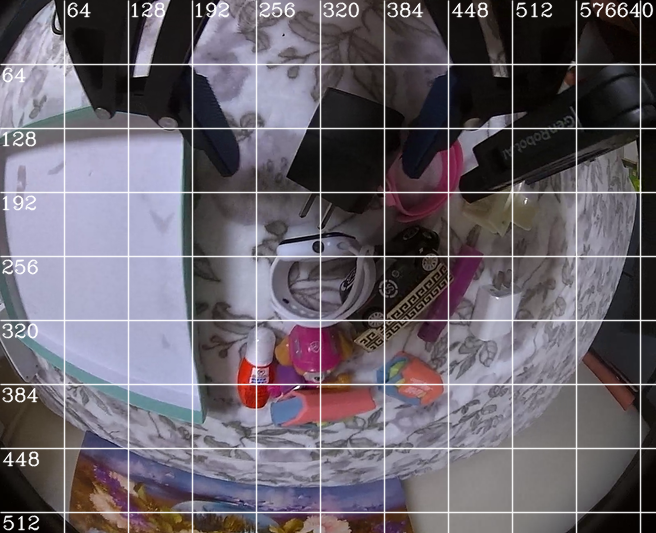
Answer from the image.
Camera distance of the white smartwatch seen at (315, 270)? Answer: 15.7 centimeters.
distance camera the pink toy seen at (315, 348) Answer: 13.6 centimeters.
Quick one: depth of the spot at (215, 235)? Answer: 14.2 centimeters.
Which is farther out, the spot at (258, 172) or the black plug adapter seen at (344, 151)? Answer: The spot at (258, 172).
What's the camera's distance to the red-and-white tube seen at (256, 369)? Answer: 15.3 centimeters.
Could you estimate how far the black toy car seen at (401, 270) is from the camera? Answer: 13.2 centimeters.
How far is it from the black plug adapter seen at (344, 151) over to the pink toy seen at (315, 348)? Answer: 10.6 centimeters.
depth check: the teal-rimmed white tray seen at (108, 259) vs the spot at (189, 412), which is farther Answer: The spot at (189, 412).
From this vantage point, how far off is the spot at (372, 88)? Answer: 12.6 centimeters.
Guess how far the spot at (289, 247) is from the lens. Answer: 12.3 centimeters.
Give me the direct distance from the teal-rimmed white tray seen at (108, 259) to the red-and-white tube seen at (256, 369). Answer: 13.3 centimeters.
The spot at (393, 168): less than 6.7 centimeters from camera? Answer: Nope.
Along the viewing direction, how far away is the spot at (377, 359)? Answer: 18.7 centimeters.
